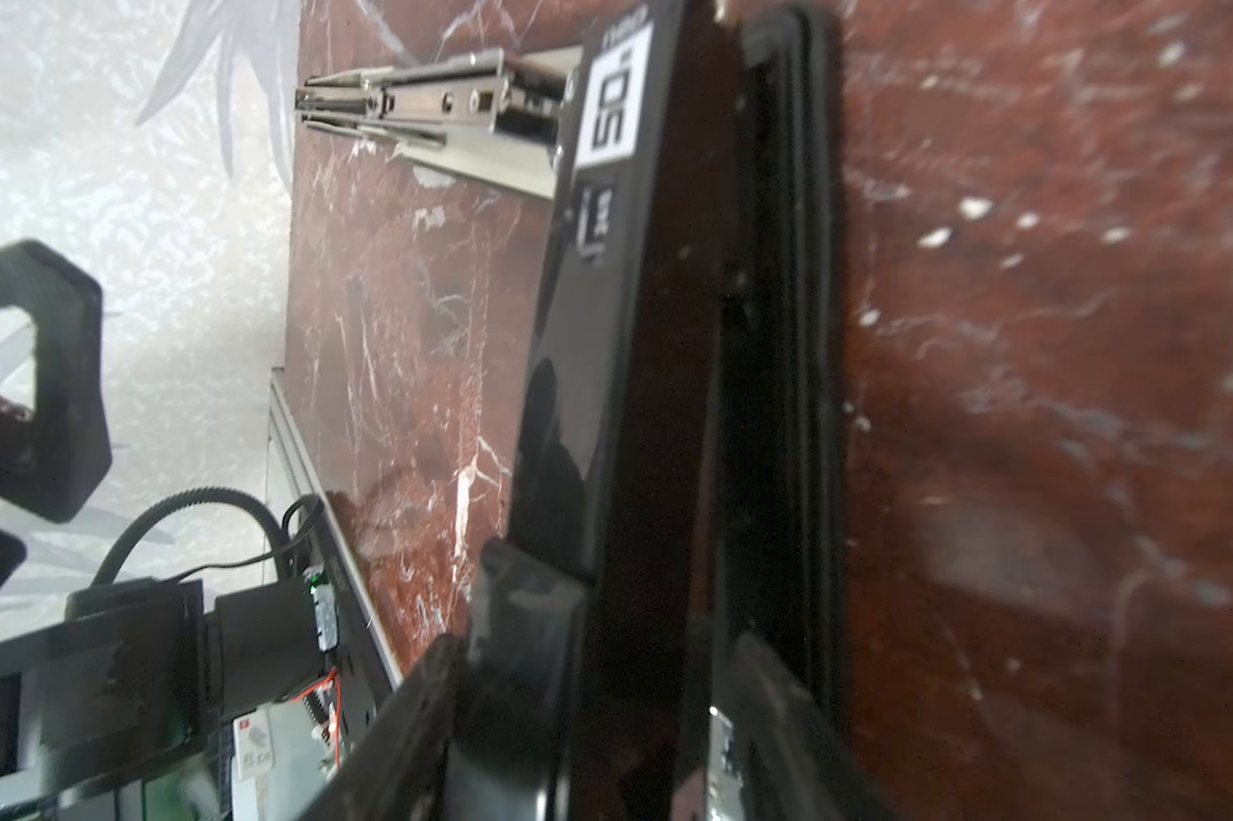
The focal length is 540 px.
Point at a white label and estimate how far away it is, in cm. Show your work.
Location: (618, 73)
Edges: (603, 163), (620, 42)
Size in pixels = √((620 - 603)² + (163 - 42)²) = 122 px
Real size ≈ 1.9 cm
Distance from the camera = focal length · real size / size in pixels = 540 · 1.9 / 122 = 8.4 cm
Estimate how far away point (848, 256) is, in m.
0.09
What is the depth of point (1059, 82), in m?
0.07
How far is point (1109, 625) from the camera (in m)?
0.07
